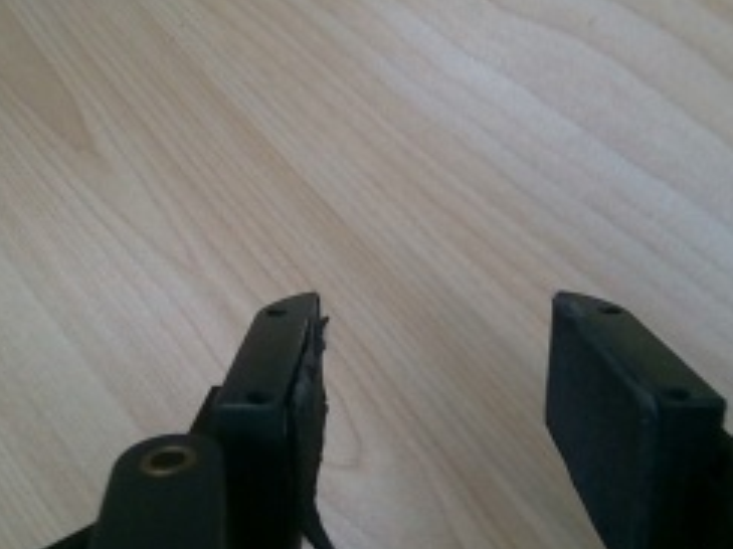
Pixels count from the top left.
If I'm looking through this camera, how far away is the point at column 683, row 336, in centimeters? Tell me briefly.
14.5cm from the camera.
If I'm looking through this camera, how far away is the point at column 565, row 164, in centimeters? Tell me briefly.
16.0cm from the camera.
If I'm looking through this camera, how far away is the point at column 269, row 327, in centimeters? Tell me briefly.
9.3cm from the camera.
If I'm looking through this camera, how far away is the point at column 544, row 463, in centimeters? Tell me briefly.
14.5cm from the camera.
